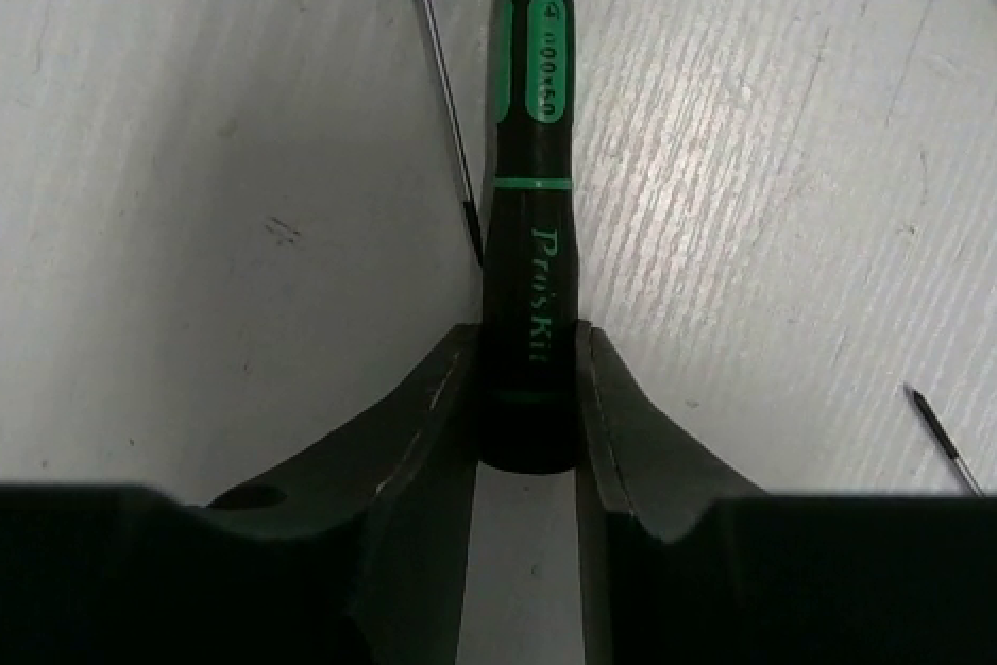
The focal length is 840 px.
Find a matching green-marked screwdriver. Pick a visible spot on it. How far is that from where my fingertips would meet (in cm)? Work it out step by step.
Where the fingertips would meet: pixel (528, 347), depth ≈ 14.9 cm
Matching green-marked screwdriver: pixel (528, 353), depth ≈ 13.5 cm
Ahead = object depth - fingertip depth = 13.5 - 14.9 = -1.4 cm
Right of the fingertips ≈ 0.1 cm
Down from the fingertips ≈ -0.1 cm
Straight-line distance = sqrt(ahead^2 + right^2 + down^2) = sqrt((-1.4)^2 + 0.1^2 + (-0.1)^2) = 1.4 cm
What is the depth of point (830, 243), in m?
0.15
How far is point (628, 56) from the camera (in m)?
0.15
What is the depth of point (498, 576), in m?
0.16
